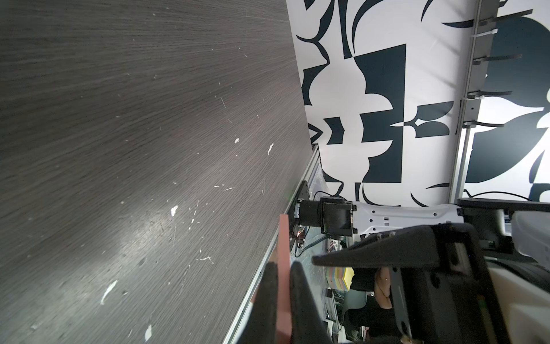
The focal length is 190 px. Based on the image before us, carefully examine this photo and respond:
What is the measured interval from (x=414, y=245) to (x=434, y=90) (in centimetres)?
59.7

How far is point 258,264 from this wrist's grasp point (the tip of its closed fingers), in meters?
0.287

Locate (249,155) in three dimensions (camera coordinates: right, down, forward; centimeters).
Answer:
(-5.3, -1.7, 33.3)

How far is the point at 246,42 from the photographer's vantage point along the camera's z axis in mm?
334

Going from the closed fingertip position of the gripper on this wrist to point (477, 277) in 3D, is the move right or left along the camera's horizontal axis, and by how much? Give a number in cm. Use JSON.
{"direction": "right", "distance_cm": 11.4}

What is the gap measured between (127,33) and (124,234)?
163 mm

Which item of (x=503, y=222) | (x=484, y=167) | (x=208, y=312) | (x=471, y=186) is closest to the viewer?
(x=208, y=312)

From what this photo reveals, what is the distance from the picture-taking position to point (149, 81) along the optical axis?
0.605 feet

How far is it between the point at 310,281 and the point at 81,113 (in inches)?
25.72

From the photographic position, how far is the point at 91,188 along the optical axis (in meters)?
0.144

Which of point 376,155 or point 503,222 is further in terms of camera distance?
point 376,155

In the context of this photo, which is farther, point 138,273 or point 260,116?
point 260,116

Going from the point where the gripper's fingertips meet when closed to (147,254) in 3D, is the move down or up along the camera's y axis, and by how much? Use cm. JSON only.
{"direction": "down", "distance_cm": 2.7}

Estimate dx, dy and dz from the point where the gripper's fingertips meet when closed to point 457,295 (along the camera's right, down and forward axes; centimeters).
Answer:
(10.0, 1.8, 1.3)

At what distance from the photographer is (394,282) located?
163 mm

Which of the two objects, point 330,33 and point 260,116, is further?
point 330,33

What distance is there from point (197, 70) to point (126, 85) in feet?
0.291

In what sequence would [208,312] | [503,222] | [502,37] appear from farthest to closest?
[502,37], [503,222], [208,312]

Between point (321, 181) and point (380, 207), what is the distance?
0.341 metres

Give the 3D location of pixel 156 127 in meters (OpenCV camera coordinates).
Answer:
(-0.122, -0.035, 0.189)

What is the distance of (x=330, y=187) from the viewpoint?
820 mm

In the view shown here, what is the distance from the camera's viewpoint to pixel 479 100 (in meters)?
0.490

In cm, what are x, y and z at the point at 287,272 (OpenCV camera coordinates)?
(0.3, 4.4, 8.4)

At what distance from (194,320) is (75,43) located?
0.883ft

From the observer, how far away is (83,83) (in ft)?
0.464

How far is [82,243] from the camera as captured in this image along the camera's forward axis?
13.9 cm

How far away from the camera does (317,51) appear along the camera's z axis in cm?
60.1
